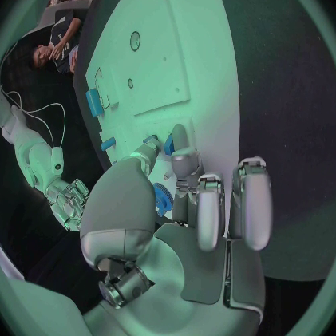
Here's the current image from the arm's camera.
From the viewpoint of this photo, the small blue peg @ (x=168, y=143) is 13.0 centimetres away.
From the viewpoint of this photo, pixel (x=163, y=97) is 12.0 centimetres away.
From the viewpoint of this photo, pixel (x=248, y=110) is 7.9 centimetres away.
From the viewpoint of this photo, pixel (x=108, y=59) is 14.8 centimetres away.
